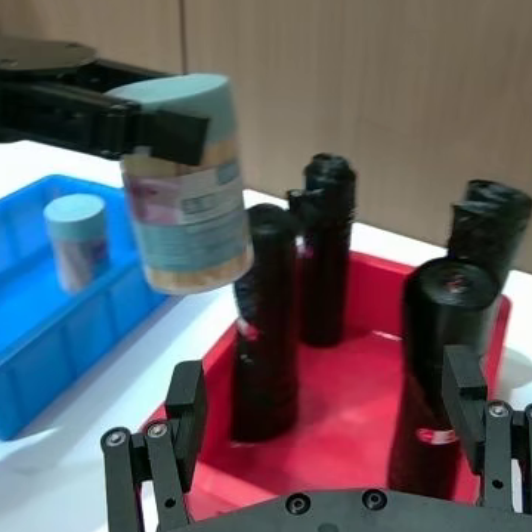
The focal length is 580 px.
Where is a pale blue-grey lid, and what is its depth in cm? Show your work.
Location: (74, 216)
Endpoints: (45, 217), (105, 217)
Size in the image = 105 - 45 = 60 px
True size ≈ 4.9 cm
Depth = focal length × true size / size in the image = 580 × 4.9 / 60 = 47.4 cm
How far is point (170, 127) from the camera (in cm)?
19.9
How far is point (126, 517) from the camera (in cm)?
12.0
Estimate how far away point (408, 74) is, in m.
0.574
